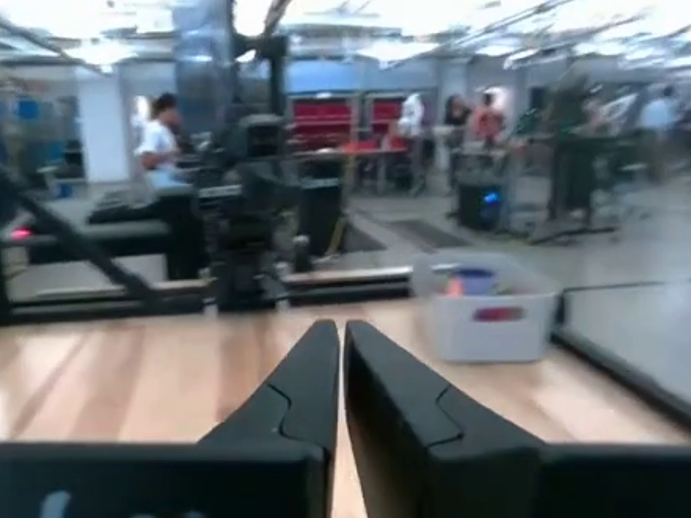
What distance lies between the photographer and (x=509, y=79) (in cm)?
463.1

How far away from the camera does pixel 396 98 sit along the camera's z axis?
463.7cm

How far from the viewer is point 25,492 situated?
0.105ft

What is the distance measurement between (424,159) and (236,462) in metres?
4.894

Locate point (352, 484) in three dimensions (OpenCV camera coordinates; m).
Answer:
(0.005, 0.174, 0.393)

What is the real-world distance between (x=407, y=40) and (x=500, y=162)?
137.5cm

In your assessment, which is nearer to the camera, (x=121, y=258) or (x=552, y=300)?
(x=552, y=300)

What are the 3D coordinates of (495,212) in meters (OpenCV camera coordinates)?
(1.356, -0.423, 4.797)

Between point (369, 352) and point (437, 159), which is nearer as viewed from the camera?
point (369, 352)

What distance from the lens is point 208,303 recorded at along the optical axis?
753 mm

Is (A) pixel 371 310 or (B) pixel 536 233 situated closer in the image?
(A) pixel 371 310

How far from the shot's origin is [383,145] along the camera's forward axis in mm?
4729

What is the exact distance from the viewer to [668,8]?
434.9 centimetres

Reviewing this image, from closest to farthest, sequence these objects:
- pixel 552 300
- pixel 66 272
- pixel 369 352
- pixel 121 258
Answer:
1. pixel 369 352
2. pixel 552 300
3. pixel 66 272
4. pixel 121 258

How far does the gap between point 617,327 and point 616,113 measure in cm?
228.0

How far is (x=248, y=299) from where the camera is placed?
2.515 feet

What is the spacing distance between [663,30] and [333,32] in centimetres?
270.1

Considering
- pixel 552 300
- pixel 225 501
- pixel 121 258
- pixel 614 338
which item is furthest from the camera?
pixel 614 338

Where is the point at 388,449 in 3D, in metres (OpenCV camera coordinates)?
(0.006, 0.027, 0.072)

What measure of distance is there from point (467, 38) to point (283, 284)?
4395 millimetres

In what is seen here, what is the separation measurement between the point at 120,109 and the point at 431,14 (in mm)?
2766

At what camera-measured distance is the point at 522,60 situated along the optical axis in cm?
458.3

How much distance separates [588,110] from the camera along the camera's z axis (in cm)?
460.6
